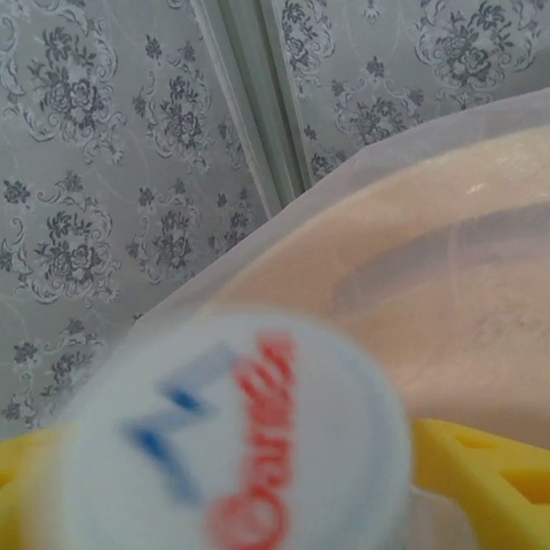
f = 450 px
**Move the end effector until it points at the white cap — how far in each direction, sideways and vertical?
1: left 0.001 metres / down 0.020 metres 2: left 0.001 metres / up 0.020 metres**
2: left 0.001 metres / up 0.020 metres

